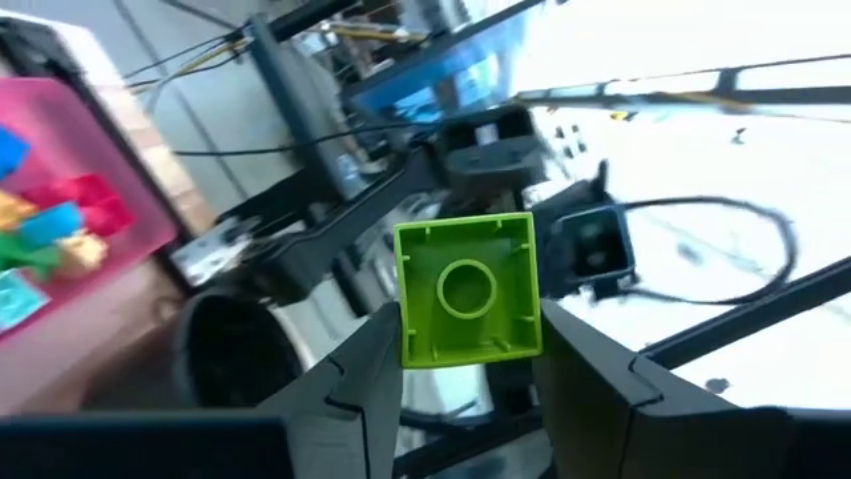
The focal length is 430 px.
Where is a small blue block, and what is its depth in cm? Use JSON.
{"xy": [48, 226], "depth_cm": 35.1}
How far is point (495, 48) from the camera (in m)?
0.888
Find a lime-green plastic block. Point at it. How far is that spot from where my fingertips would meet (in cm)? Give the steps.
Where the fingertips would meet: pixel (469, 319), depth ≈ 11.0 cm
Lime-green plastic block: pixel (466, 257), depth ≈ 9.8 cm
Ahead = object depth - fingertip depth = 9.8 - 11.0 = -1.2 cm
Right of the fingertips ≈ -0.2 cm
Down from the fingertips ≈ -1.6 cm
Distance = sqrt(ahead^2 + right^2 + down^2) = sqrt((-1.2)^2 + (-0.2)^2 + (-1.6)^2) = 2.0 cm
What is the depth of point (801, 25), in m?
1.758
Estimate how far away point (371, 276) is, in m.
1.126
